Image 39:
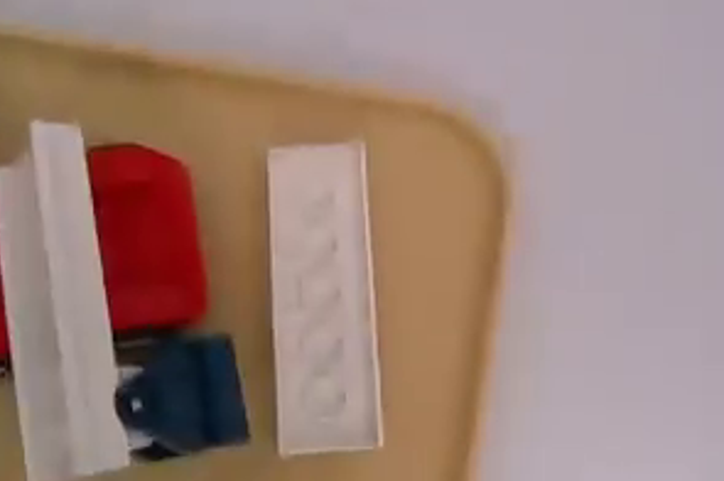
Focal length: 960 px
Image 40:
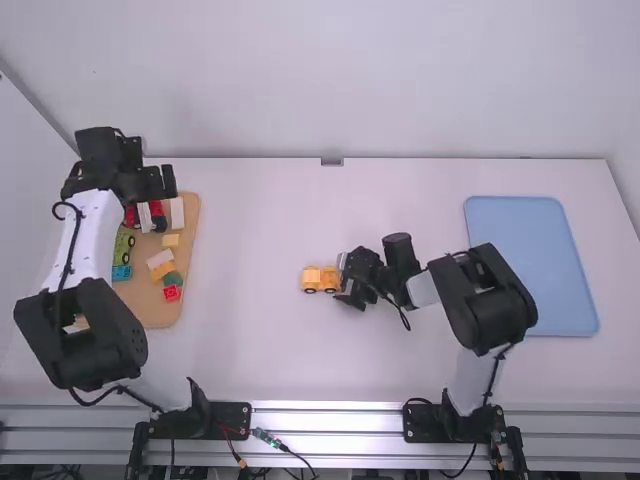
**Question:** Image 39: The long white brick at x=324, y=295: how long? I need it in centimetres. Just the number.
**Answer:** 9.6

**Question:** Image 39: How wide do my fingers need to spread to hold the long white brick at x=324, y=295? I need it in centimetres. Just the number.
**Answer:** 3.2

